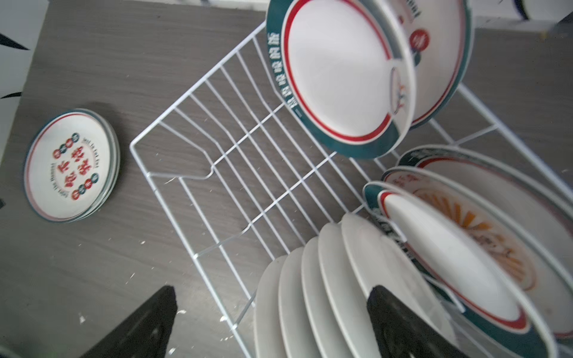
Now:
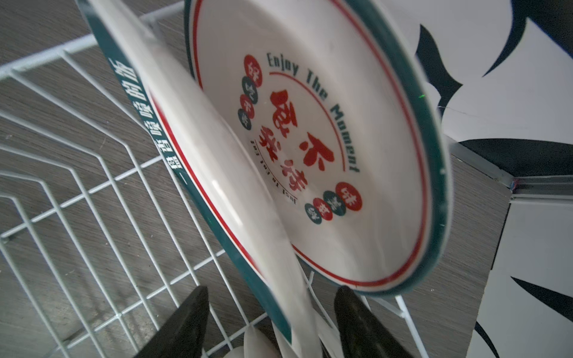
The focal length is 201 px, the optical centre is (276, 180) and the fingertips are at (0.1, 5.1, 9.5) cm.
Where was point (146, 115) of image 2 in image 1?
[278, 70]
